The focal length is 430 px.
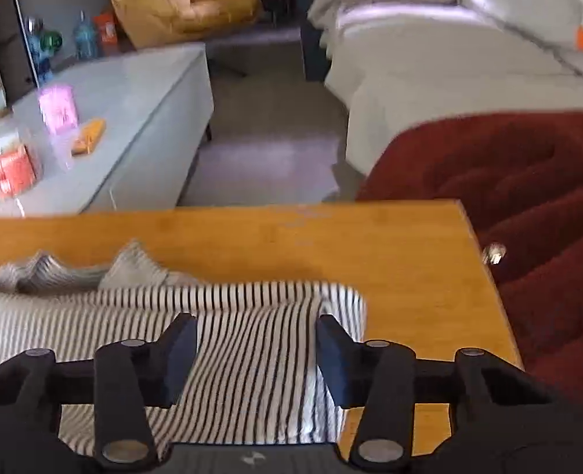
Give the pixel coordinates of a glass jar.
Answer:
[5,162]

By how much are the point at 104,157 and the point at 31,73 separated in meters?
2.668

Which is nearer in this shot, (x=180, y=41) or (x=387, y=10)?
(x=387, y=10)

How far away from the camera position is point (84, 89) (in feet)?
3.700

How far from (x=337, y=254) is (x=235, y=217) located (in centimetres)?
8.4

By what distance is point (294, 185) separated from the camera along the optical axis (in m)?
1.360

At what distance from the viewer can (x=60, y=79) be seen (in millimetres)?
1313

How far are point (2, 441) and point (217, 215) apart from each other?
0.275 metres

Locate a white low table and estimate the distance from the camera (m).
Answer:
[133,119], 0.850 m

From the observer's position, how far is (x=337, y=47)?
134.2cm

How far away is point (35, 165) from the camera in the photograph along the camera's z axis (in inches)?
25.95

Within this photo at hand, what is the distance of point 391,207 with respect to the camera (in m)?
0.312

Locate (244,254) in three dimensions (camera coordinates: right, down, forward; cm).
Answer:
(-3.1, 1.1, 28.3)

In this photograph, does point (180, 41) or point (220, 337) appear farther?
point (180, 41)

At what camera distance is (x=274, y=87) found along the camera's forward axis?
2.166m

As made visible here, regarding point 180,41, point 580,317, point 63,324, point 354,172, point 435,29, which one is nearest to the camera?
point 63,324

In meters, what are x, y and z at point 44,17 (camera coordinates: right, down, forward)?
(-1.977, -1.796, 2.787)

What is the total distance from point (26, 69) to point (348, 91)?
2.638m

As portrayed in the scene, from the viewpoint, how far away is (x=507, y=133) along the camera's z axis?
406mm
